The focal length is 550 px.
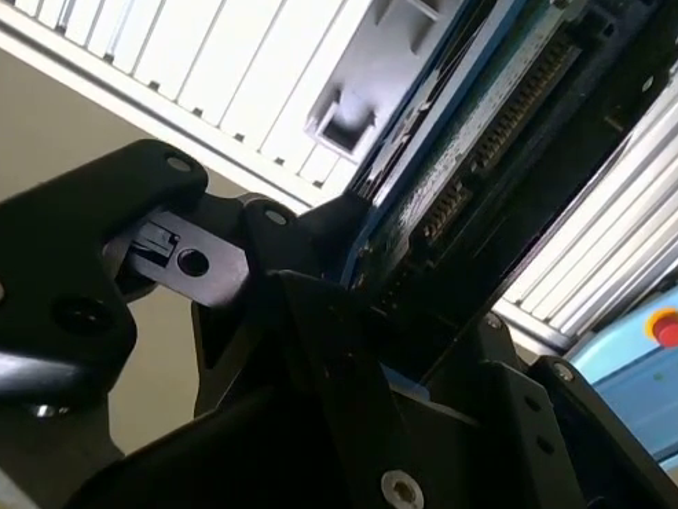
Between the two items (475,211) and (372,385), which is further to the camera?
(475,211)

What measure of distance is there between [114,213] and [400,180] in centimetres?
6.5

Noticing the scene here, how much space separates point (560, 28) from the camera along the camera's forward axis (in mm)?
94

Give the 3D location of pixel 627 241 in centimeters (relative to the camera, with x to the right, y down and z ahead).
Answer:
(27.7, -1.2, 50.8)

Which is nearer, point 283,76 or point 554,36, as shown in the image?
point 554,36

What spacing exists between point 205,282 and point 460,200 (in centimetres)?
5.3

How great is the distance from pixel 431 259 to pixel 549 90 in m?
0.04

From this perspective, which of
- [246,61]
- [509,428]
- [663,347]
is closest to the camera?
[509,428]

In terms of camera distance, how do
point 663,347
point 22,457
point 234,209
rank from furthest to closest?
point 663,347, point 234,209, point 22,457

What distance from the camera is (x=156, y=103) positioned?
1.571 ft

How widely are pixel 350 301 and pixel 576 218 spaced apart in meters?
0.46

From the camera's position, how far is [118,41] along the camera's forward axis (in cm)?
45.6

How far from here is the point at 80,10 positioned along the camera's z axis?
44.6 centimetres

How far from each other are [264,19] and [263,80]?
0.05 metres

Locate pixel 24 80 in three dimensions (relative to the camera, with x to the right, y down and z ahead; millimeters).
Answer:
(-752, -416, 1328)

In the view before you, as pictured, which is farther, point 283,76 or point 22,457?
point 283,76

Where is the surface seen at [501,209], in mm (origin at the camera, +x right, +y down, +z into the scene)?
(31, -9, 104)

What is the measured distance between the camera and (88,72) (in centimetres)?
47.0

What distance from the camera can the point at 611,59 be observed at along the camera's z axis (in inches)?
3.67

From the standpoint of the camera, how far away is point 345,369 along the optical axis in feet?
0.27

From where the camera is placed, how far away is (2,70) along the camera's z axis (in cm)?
132.1

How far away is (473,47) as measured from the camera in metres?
0.12

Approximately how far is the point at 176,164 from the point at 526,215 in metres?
0.07
